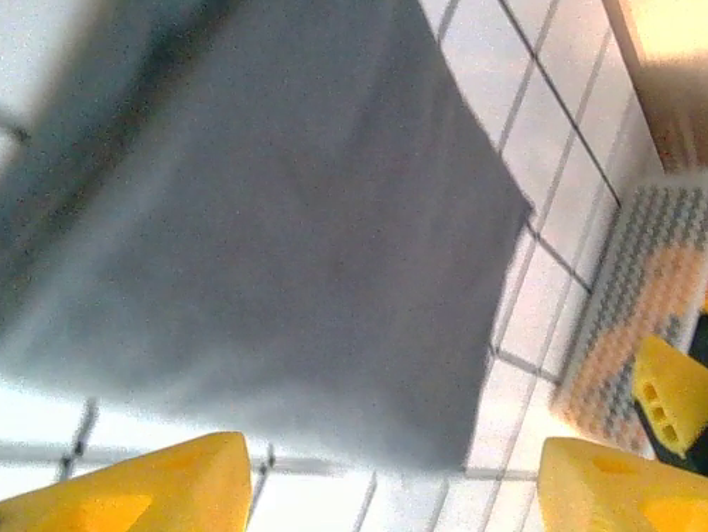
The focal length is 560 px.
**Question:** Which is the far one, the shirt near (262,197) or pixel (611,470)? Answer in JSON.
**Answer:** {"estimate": "shirt near (262,197)"}

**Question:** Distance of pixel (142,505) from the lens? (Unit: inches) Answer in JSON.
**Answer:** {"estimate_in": 2.9}

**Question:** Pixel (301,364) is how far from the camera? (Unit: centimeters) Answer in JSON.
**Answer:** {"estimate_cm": 23.3}

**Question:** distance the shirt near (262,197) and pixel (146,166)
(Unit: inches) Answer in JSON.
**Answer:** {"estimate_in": 1.7}

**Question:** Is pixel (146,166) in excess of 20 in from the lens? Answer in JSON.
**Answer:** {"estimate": false}

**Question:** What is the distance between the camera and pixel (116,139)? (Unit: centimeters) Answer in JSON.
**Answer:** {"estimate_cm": 18.2}

